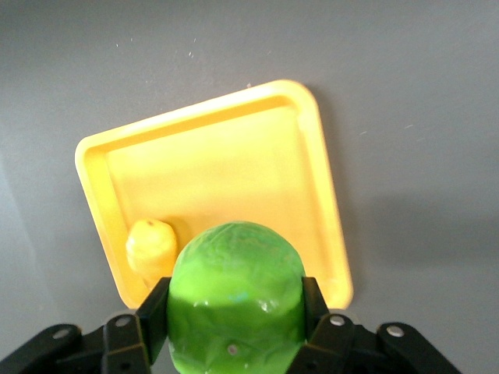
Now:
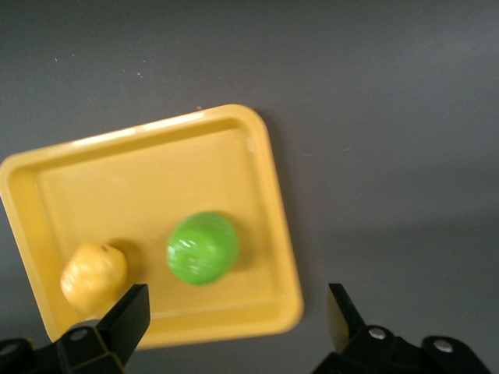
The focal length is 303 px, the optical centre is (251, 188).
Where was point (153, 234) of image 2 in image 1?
[206, 212]
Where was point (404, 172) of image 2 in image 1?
[482, 152]
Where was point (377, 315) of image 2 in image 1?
[439, 309]
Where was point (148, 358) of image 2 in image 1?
hidden
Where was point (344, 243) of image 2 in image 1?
[403, 230]
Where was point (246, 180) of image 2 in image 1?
[297, 160]
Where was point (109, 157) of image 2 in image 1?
[165, 137]
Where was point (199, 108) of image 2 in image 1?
[248, 86]
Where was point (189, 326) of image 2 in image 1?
hidden
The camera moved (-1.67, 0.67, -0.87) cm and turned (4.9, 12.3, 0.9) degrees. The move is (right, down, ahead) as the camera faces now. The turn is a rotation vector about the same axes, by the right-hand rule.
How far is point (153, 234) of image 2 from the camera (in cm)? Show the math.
Match in image 1: (206, 212)
Lens distortion: small
Corrected for the turn = (206, 212) rotated by (-4.9, -12.3, -0.9) degrees = (136, 242)
Shift in x = 136 − 153 = -17 px
Pixels from centre = 136 − 251 = -115 px
Depth = (focal length × move right − pixels from centre × move ahead) ÷ shift = (303 × (-1.67) − (-115) × (-0.87)) ÷ (-17) = (-506.01 − 100.05) ÷ (-17) = -606.06 ÷ (-17) = 35.7 cm
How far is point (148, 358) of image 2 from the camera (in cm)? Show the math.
Match in image 1: hidden, so can't triangulate
Depth ≈ 39.8 cm
